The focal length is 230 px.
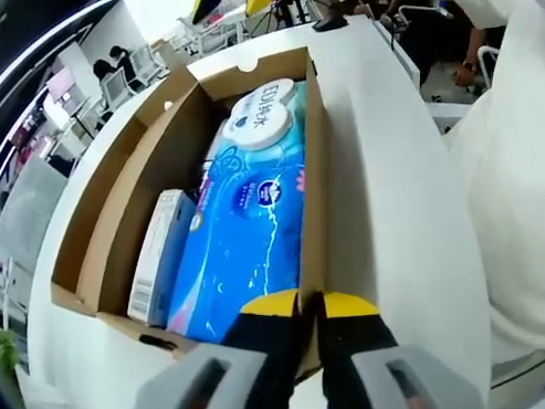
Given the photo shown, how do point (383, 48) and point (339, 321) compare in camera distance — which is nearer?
point (339, 321)

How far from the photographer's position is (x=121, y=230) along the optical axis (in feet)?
0.53

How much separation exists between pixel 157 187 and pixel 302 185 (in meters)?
0.14

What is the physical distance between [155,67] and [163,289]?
396.4 centimetres

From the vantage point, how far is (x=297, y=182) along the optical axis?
16.1 centimetres

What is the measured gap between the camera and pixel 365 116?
0.26 metres

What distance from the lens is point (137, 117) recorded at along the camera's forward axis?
331mm

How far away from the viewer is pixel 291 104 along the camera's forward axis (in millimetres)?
213

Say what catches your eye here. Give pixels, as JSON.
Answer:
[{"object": "shoe box", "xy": [314, 181]}]

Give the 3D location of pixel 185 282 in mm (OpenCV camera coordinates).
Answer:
(-62, 54, 149)

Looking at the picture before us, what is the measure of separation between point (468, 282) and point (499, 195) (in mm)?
86

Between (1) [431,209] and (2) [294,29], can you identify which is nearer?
(1) [431,209]

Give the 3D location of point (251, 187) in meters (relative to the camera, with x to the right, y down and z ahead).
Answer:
(-0.015, -0.012, 0.169)

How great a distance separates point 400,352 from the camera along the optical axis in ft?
0.17

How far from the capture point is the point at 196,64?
71.3cm

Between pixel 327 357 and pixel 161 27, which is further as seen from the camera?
pixel 161 27

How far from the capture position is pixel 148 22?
3.08 m

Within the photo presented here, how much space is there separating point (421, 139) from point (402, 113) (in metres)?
0.05
